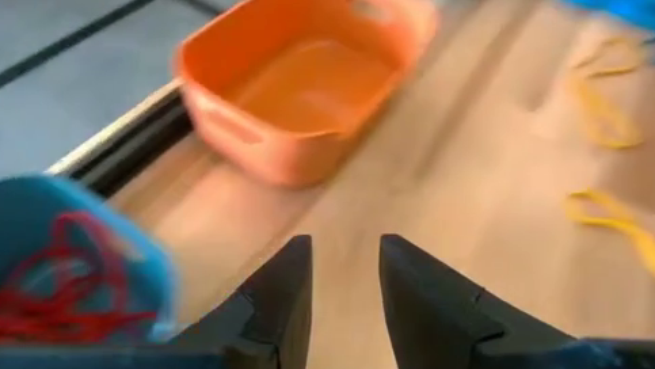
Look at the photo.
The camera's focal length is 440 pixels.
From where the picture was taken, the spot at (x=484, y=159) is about 29.2 centimeters away.
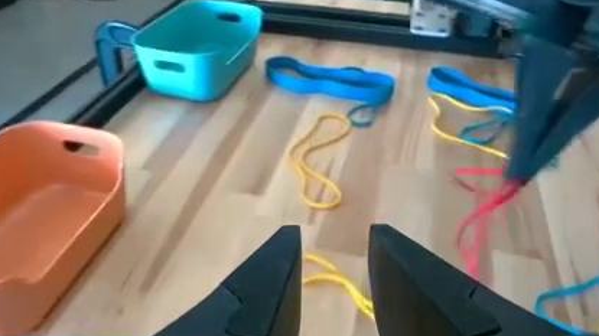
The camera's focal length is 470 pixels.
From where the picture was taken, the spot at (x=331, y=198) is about 38.1 centimeters away.
